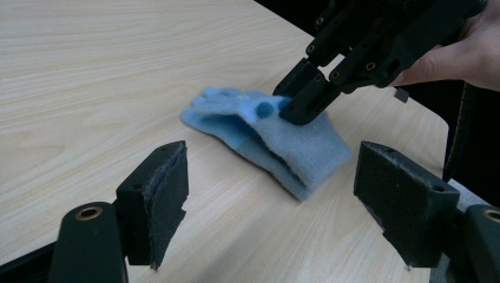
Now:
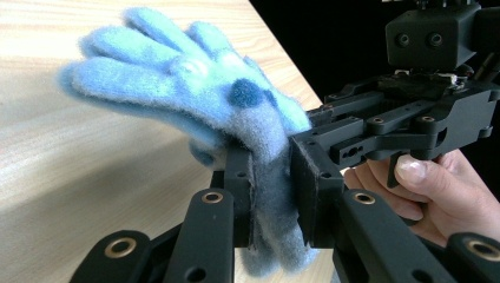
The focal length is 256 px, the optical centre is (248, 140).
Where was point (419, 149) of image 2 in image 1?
moved
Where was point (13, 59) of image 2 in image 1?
[135, 92]
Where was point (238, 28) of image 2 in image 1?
[280, 40]
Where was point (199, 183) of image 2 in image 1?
hidden
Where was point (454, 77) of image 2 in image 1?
out of view
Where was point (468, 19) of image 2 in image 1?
out of view
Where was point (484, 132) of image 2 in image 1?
moved
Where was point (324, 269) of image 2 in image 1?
hidden
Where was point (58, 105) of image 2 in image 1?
[164, 113]
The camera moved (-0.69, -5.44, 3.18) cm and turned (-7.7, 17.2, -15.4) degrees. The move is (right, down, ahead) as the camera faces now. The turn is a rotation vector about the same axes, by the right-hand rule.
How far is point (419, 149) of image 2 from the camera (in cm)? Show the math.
In image 1: it moved, so can't triangulate
Depth by eye: about 12.4 cm
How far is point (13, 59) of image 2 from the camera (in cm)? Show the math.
In image 1: (135, 92)
Lens distortion: small
Without the rotation = (135, 92) rotated by (7.7, -17.2, 15.4) degrees = (46, -7)
Disparity in y = -7 - 59 = -66 px
Pixels from centre = -7 - 140 = -147 px
Depth = (focal length * move down - pixels from centre * move ahead) / disparity = (256 * (-5.44) - (-147) * 3.18) / (-66) = (-1392.64 - (-467.46)) / (-66) = -925.18 / (-66) = 14.0 cm
